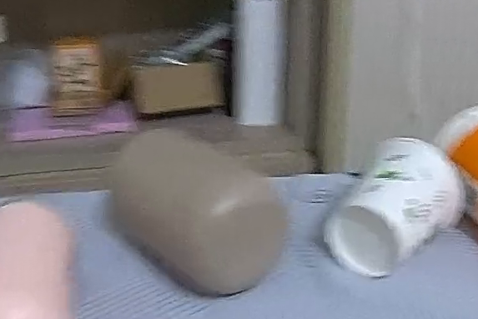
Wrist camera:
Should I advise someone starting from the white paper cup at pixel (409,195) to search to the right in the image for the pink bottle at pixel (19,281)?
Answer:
No.
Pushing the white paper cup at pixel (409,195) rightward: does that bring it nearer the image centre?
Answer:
No.
